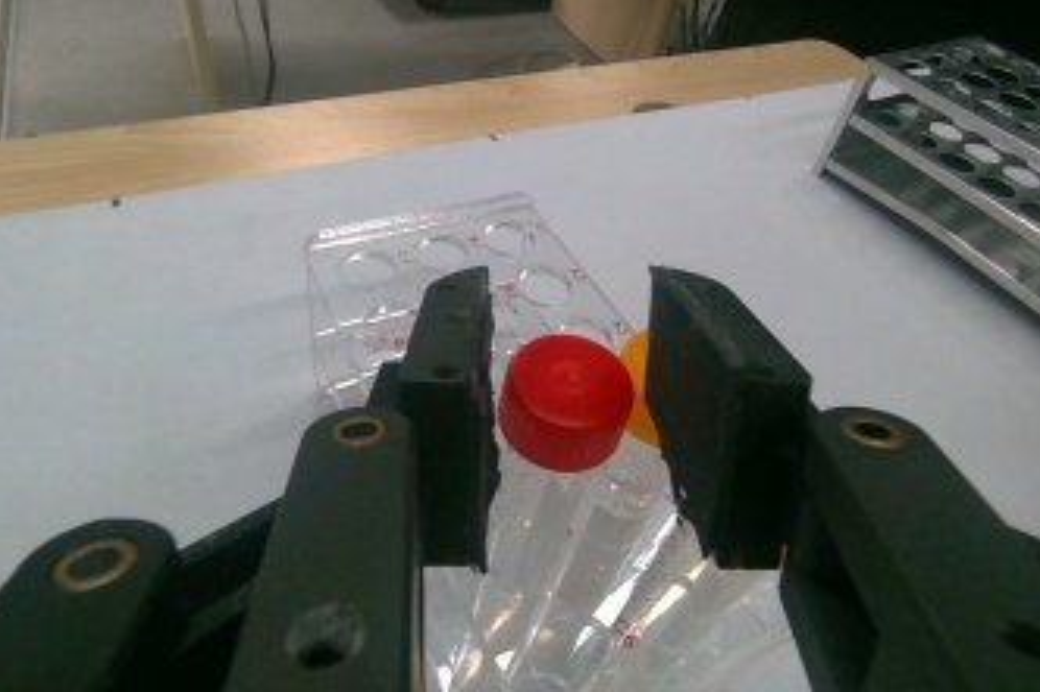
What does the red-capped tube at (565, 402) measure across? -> Edge to edge, the red-capped tube at (565, 402) spans 17 mm.
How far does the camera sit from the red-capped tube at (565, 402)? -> The red-capped tube at (565, 402) is at a depth of 90 mm.
